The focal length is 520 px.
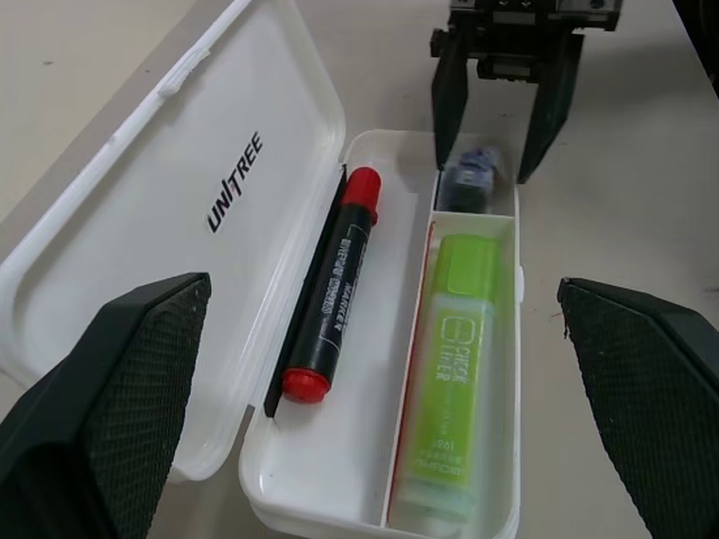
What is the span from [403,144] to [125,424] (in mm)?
227

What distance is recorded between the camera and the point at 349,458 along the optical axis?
6.59 inches

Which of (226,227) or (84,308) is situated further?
(226,227)

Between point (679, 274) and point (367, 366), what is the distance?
134mm

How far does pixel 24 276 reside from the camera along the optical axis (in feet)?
0.349

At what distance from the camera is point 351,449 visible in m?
0.170

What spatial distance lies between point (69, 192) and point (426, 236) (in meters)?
0.138

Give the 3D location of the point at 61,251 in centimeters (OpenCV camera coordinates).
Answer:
(-7.1, -0.4, 12.0)

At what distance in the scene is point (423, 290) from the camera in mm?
208

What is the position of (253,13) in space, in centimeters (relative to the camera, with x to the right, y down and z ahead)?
(-4.3, -10.3, 20.3)

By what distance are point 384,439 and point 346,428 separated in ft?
0.044

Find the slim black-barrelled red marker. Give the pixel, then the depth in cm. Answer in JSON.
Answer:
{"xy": [330, 285], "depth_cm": 19.8}

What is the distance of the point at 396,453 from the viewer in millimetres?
160

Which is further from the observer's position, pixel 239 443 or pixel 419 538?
pixel 239 443

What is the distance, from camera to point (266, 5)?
0.212 m

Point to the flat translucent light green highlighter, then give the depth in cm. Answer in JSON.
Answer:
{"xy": [456, 372], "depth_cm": 17.1}

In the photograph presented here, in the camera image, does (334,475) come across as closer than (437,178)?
Yes

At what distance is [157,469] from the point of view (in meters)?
0.076

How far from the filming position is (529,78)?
252 mm
